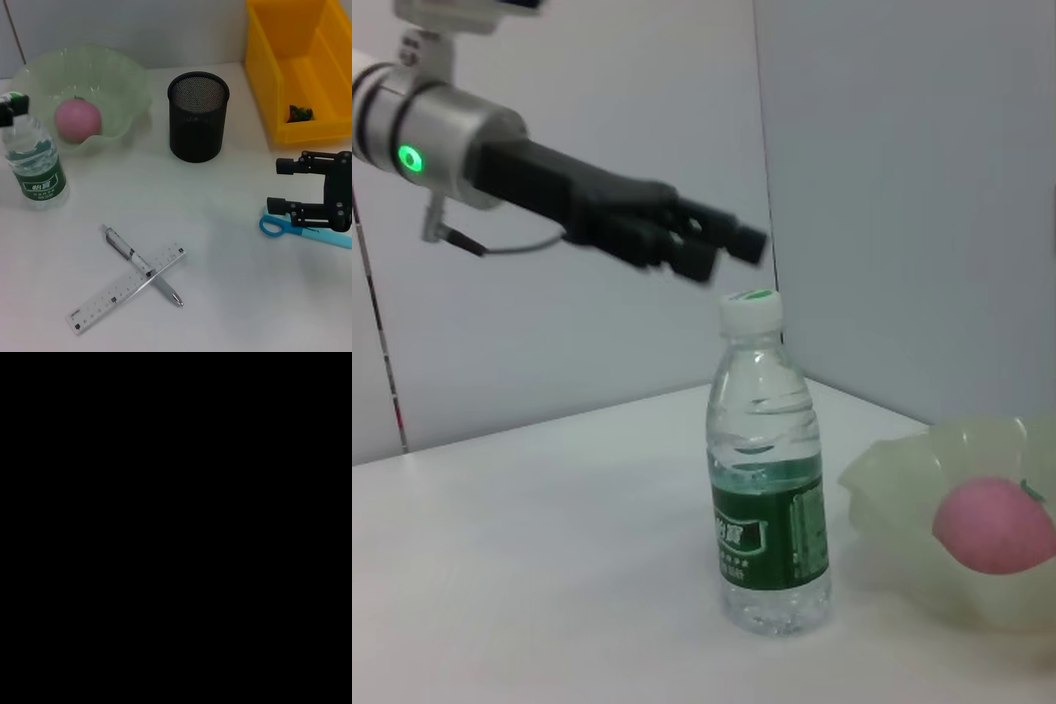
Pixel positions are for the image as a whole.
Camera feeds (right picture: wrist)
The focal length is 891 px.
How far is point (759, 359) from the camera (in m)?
0.450
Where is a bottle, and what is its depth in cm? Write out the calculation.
Pixel: (767, 472)
Opposite edges: (751, 292), (777, 633)
Apparent span = sqrt((777 - 751)^2 + (633 - 292)^2) = 342 px
Real span: about 18.1 cm
Distance from the camera = focal length * real span / apparent span = 891 * 18.1 / 342 = 47.2 cm
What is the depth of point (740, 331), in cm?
44.4
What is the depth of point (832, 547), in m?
0.571
